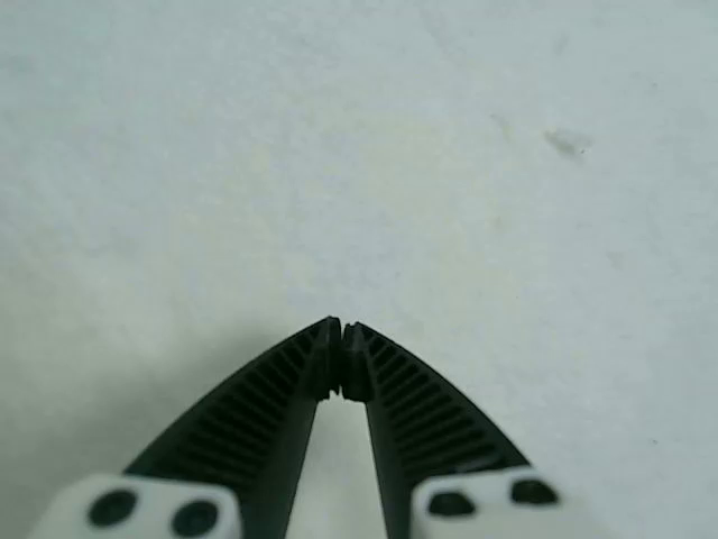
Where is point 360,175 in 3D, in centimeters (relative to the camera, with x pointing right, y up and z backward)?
(0.2, 2.7, -15.6)

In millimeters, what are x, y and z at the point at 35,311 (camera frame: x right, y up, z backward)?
(-86, -13, -139)

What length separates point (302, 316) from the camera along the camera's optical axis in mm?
149

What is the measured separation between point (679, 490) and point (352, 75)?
163 mm

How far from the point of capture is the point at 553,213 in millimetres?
163

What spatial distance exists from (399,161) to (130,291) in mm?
88

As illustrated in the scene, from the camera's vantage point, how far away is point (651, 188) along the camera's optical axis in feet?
0.551

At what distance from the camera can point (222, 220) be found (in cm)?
14.8

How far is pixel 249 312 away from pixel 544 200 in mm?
98

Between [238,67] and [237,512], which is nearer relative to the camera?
[237,512]

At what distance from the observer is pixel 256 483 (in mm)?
80

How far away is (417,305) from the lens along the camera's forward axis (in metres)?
0.154

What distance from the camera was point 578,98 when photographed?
16.9 cm

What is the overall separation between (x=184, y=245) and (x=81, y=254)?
0.028 m

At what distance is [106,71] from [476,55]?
0.114 metres

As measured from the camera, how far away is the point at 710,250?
167 millimetres

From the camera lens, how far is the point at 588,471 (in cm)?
15.4

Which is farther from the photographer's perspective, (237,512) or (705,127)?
(705,127)

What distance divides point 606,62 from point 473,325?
100mm

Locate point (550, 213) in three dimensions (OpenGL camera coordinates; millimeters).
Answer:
(63, 15, -163)
